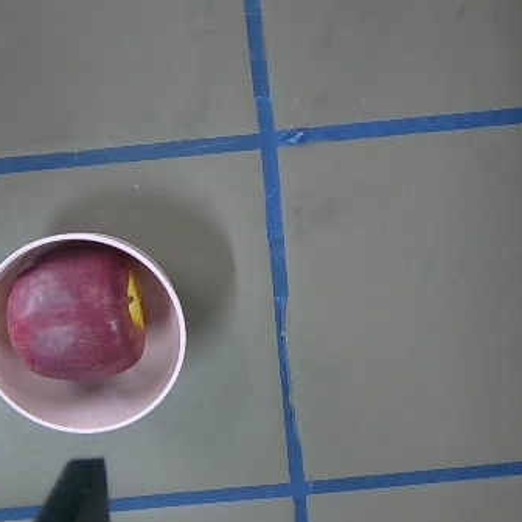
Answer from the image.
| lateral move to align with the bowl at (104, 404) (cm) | left: 11 |
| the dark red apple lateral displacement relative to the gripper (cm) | left: 12 |
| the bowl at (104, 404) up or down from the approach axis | down |
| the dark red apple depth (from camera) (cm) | 39 |
